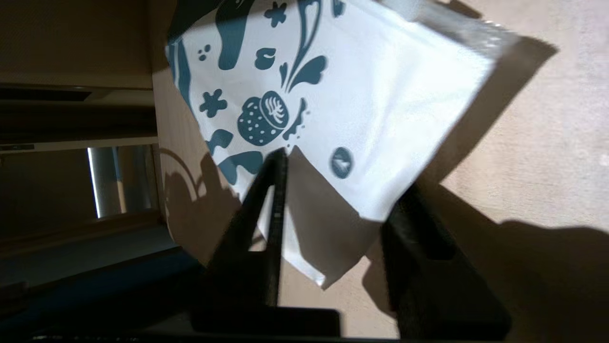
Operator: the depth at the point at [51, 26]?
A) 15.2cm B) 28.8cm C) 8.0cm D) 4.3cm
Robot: B) 28.8cm
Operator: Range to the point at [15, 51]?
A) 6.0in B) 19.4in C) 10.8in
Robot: C) 10.8in
